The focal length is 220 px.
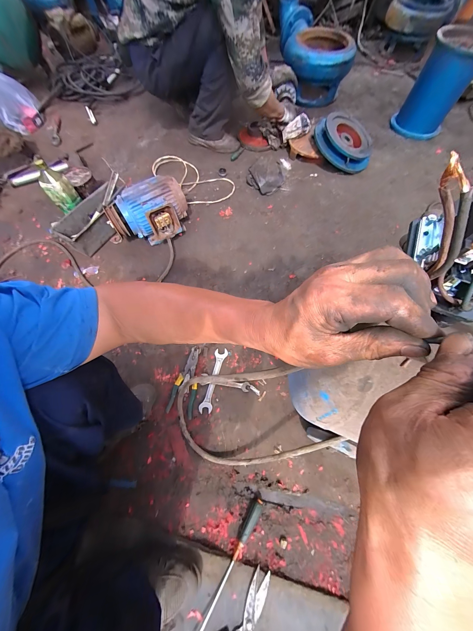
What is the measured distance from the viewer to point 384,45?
5.281 feet

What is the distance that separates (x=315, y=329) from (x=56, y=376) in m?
0.280

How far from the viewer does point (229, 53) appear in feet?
2.786

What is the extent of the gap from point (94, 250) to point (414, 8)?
8.195ft

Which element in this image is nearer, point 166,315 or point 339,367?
point 166,315

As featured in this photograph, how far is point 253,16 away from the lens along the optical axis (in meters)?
0.714

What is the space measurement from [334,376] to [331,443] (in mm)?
279

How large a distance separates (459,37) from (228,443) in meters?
1.939

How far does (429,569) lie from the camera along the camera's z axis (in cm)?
9.7

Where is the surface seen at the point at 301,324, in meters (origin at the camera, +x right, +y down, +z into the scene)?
(0.046, 0.007, 0.156)

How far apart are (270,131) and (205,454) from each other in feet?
4.652

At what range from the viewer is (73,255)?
0.894 metres

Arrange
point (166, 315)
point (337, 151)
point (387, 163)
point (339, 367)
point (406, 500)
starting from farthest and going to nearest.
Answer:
point (387, 163) → point (337, 151) → point (339, 367) → point (166, 315) → point (406, 500)

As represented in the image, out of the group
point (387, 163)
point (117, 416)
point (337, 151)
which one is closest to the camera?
point (117, 416)

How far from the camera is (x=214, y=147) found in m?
1.085

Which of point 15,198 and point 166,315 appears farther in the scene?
point 15,198

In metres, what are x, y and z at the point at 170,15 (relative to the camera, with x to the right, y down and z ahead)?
(-0.252, -1.151, 0.844)

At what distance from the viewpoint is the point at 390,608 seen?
10.1 centimetres

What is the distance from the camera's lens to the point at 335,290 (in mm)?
143

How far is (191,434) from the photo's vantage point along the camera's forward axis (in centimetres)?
60.2

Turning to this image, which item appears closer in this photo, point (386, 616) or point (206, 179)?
point (386, 616)

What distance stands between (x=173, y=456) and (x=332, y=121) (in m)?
1.483

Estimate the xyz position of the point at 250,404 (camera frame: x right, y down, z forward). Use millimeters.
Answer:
(40, 260, 640)
